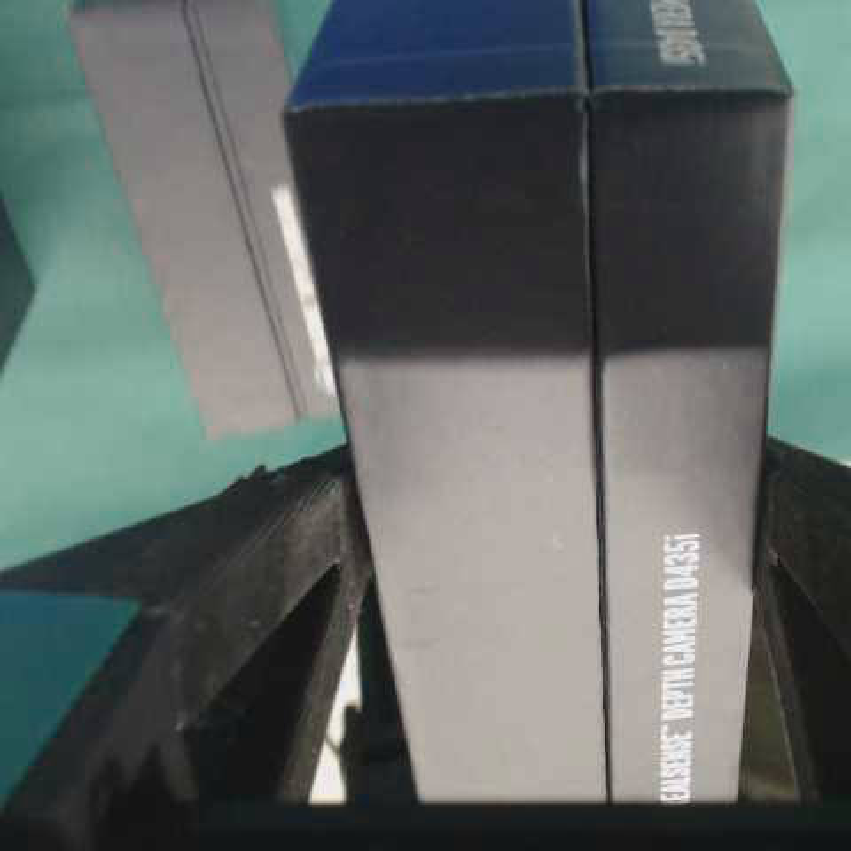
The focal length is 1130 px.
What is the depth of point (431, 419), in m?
0.141
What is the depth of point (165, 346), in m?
0.452
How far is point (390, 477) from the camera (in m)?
0.146
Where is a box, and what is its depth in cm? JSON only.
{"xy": [550, 442], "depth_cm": 14.4}
